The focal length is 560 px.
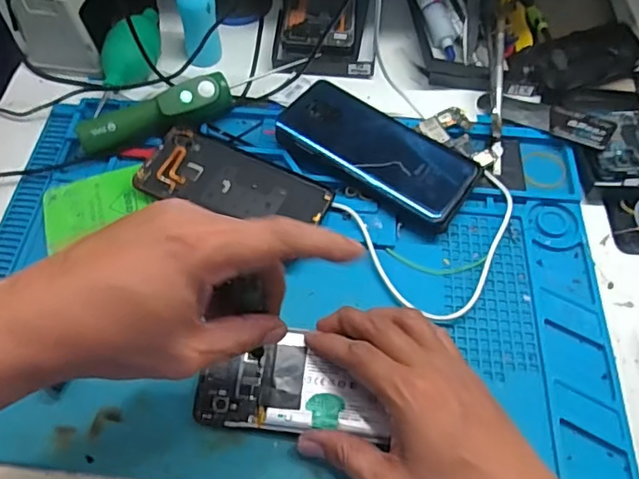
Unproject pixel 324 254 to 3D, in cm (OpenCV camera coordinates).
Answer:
(0.2, 0.8, 28.9)

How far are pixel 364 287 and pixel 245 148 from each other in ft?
0.544

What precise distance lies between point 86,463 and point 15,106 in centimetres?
35.0

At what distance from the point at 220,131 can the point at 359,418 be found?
0.285 m

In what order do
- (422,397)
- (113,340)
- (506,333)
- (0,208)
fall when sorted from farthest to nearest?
1. (0,208)
2. (506,333)
3. (422,397)
4. (113,340)

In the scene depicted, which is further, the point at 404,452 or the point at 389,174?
the point at 389,174

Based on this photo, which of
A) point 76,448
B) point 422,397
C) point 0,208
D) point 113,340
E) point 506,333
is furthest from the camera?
point 0,208

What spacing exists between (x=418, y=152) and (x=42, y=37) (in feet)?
1.236

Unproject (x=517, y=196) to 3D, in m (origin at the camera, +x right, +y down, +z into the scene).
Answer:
(0.168, -0.037, 0.480)

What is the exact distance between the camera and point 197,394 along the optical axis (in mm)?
380

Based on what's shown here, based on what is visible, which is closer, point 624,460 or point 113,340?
point 113,340

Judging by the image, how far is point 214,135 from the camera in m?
0.504

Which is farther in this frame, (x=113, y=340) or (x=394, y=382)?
(x=394, y=382)

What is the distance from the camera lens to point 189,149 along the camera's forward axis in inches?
18.76

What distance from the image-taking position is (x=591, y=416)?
1.272 ft

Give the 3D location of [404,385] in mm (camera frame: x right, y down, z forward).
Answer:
(49, 84, 327)

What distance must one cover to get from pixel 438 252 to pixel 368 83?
196mm

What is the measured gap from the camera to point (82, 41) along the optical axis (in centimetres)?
50.9

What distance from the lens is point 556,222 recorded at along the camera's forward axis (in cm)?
46.9

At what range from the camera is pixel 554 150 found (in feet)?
1.653

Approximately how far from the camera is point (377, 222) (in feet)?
1.498

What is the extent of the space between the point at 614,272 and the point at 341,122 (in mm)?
250

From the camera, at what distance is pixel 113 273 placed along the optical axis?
0.807 ft
